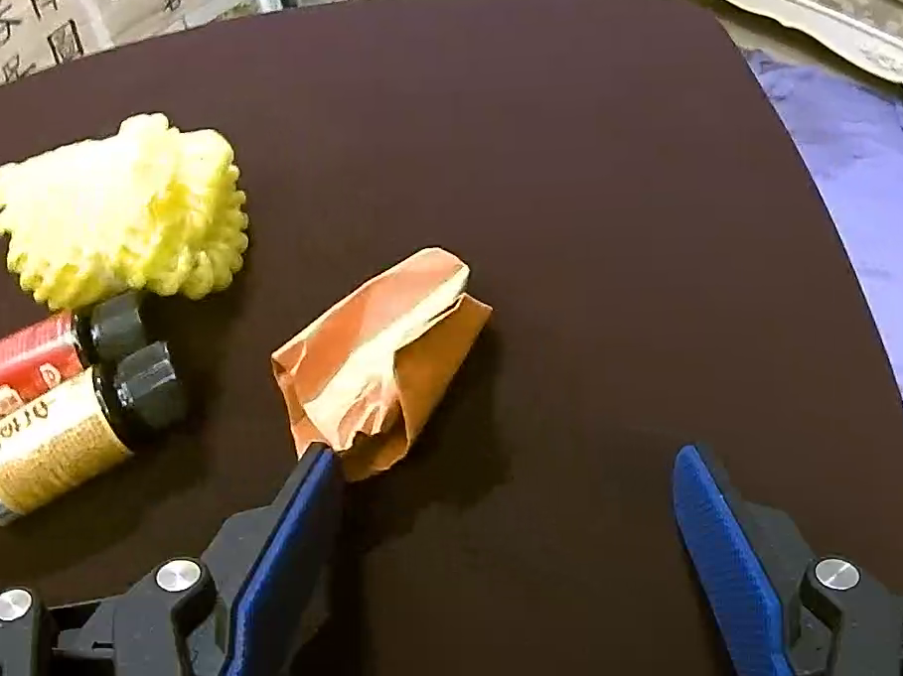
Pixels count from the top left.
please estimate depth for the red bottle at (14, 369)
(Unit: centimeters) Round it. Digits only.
12
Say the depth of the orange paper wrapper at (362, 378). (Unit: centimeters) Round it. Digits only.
12
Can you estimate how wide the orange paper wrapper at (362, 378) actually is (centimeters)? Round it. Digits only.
3
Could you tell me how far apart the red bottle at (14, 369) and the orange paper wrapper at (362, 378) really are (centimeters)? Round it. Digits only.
10
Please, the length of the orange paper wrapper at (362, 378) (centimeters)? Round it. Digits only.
5
